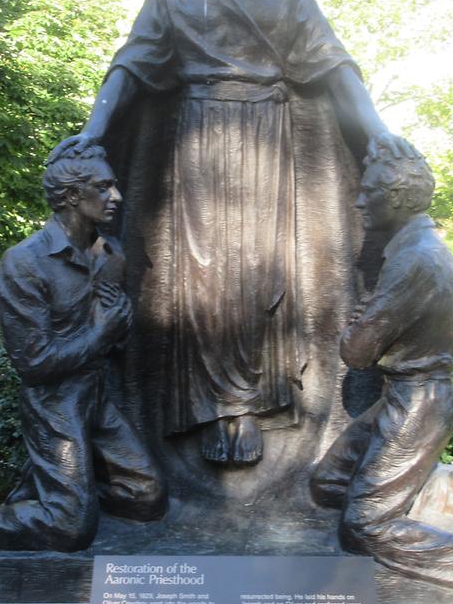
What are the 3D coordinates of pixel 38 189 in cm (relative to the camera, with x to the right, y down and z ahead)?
(-273, -164, 1286)

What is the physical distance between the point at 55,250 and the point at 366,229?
135cm

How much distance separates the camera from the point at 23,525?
3542 mm

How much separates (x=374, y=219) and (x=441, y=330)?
0.55 metres

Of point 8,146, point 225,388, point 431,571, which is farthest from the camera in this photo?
point 8,146

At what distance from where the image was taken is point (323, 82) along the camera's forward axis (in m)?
4.16

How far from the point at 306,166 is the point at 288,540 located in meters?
1.75

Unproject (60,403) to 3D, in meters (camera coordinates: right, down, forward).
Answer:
(-0.68, 0.42, 3.64)

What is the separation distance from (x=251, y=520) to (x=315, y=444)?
0.51 meters

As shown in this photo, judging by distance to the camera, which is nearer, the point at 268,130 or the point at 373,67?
the point at 268,130

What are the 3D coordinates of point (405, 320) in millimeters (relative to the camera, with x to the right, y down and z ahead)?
(722, 74, 3554)

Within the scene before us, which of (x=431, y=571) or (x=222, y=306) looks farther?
(x=222, y=306)

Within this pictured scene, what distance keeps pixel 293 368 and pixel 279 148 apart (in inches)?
40.4

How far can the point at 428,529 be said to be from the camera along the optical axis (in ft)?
11.2

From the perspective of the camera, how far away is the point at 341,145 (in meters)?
4.23

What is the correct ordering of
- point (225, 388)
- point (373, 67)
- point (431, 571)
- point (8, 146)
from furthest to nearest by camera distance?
point (373, 67) > point (8, 146) > point (225, 388) > point (431, 571)

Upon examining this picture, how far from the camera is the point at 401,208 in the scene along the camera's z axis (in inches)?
146

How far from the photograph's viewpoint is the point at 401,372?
3620mm

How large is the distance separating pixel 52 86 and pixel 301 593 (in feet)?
35.0

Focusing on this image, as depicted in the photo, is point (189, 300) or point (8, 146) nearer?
point (189, 300)

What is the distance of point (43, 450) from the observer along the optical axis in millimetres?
3610

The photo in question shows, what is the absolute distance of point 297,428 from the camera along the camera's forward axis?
419 centimetres

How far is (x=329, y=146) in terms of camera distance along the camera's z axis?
4241 millimetres
